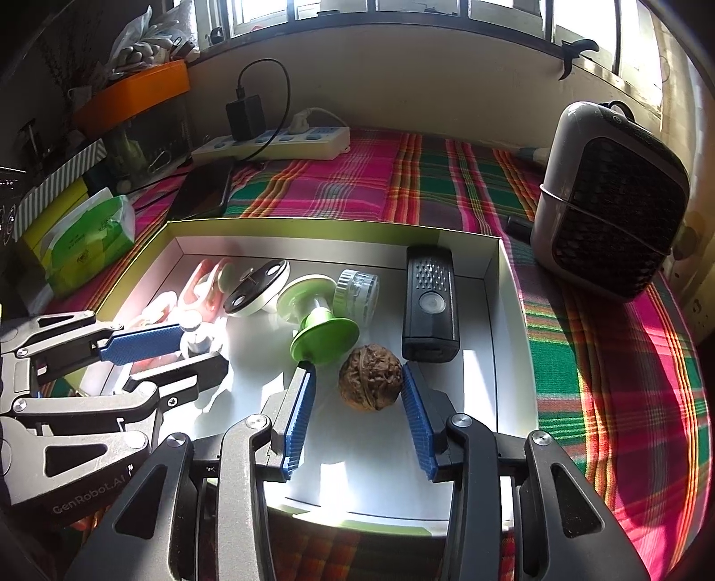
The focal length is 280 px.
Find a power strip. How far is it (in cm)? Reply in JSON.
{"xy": [276, 146], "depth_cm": 30.7}
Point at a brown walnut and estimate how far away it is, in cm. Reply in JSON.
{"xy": [370, 383], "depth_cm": 10.6}
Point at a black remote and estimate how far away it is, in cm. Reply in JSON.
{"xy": [430, 304], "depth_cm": 12.8}
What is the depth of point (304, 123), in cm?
32.3
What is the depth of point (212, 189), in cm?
26.2
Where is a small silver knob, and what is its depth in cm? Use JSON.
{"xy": [195, 335], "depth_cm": 12.6}
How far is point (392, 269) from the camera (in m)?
0.171
